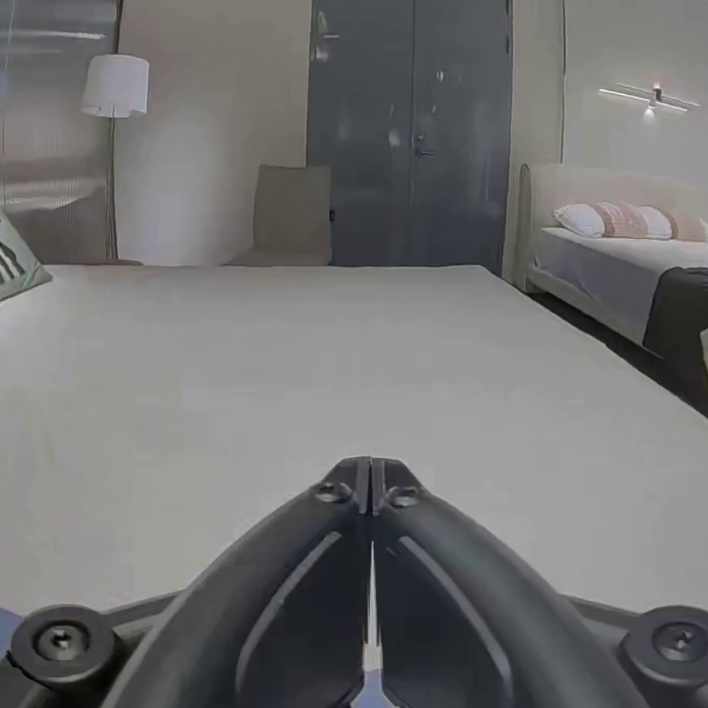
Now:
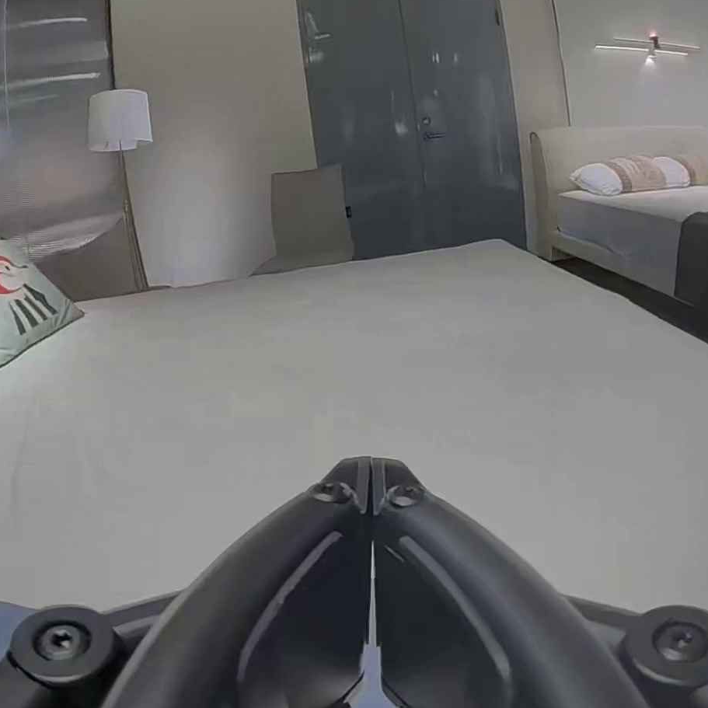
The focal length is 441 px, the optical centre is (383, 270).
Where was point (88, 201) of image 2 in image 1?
[71, 163]
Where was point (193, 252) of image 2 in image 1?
[168, 232]
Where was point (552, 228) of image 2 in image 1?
[529, 261]
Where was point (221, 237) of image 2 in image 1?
[198, 221]
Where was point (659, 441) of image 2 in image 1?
[633, 489]
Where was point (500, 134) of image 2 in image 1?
[492, 160]
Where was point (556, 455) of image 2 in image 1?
[533, 492]
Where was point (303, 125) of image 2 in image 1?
[298, 121]
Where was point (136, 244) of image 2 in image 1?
[112, 214]
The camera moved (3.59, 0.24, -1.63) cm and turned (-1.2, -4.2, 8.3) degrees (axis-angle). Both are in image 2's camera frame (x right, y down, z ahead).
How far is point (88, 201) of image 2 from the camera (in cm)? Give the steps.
Match in image 1: (71, 163)
Lens distortion: too large to triangulate
Depth by eye ≈ 222.7 cm
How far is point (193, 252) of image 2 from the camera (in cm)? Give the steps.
Match in image 1: (168, 232)
Lens distortion: too large to triangulate
Depth by eye ≈ 292.5 cm
